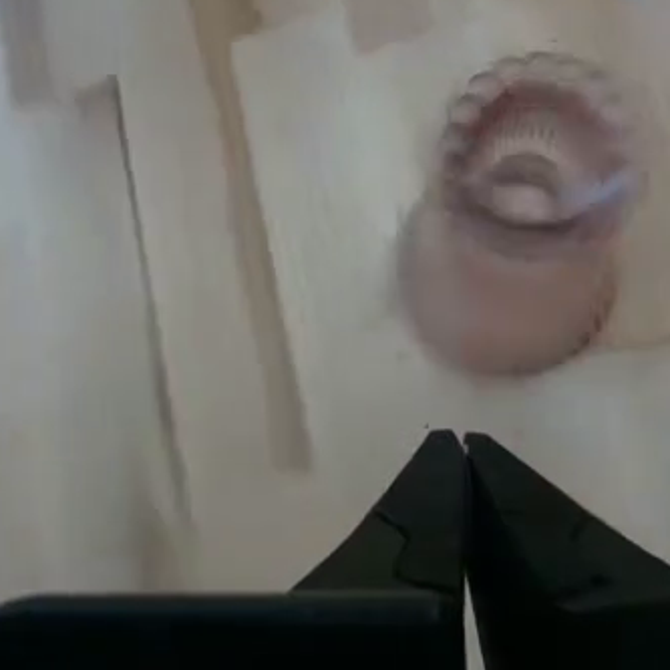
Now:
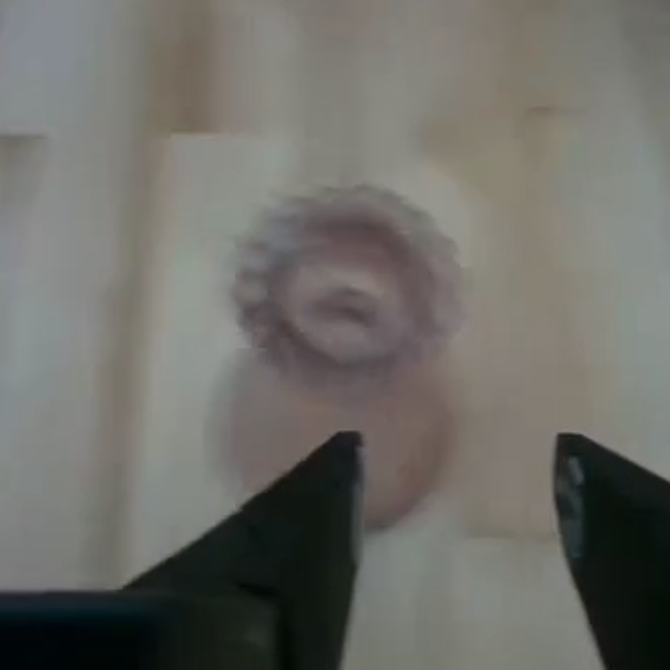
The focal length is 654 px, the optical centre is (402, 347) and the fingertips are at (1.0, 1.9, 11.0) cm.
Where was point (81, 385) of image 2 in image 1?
[226, 292]
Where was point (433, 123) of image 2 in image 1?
out of view
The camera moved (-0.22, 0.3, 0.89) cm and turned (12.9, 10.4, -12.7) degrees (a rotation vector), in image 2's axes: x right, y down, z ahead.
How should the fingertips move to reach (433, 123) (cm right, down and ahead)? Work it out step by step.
Same point in image 1: out of view, so can't triangulate
Estimated depth ≈ 23.8 cm
Right of the camera = (x - centre x) · depth / focal length = (433 - 402) · 23.8 / 654 = 1.1 cm
Down from the camera = (y - centre y) · depth / focal length = (123 - 347) · 23.8 / 654 = -8.2 cm
From the fingertips = (right, down, depth) - fingertips = (1.1, -8.2, 23.8) - (1.0, 1.9, 11.0) = (0.1, -10.1, 12.8) cm
Between the fingers? no
